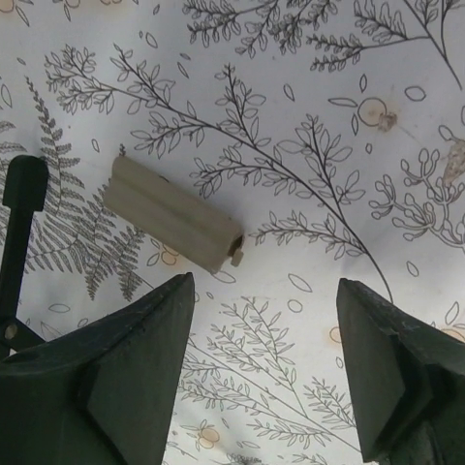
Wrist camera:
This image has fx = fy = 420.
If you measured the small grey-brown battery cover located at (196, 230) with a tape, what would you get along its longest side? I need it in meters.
It's 0.060m long.

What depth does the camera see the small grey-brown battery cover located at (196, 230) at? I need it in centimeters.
Approximately 16.2cm.

